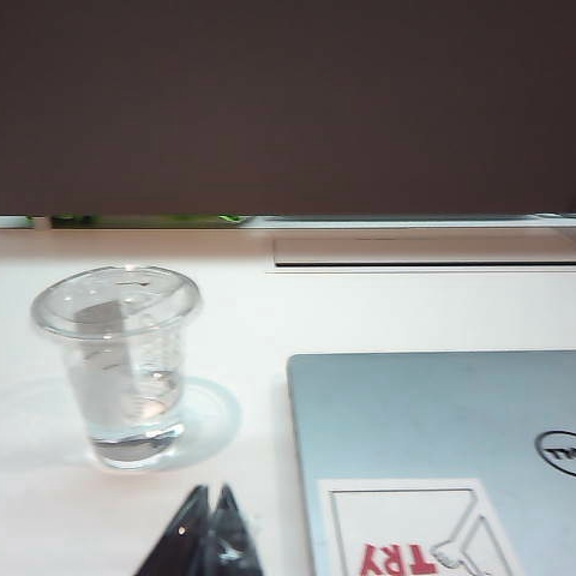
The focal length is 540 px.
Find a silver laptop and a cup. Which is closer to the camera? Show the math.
Silver laptop: pixel (537, 425), depth ≈ 34.4 cm
Cup: pixel (115, 318), depth ≈ 30.4 cm
Depths: 30.4 < 34.4
Closer: cup
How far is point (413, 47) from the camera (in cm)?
63.1
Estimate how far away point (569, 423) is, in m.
0.346
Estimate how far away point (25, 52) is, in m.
0.634
